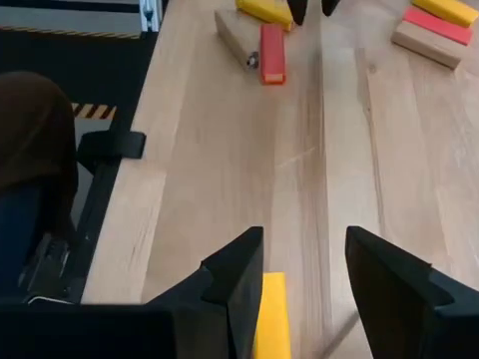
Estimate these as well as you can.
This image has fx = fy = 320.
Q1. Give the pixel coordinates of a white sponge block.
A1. I can't see the white sponge block here.

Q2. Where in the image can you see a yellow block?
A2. <273, 319>

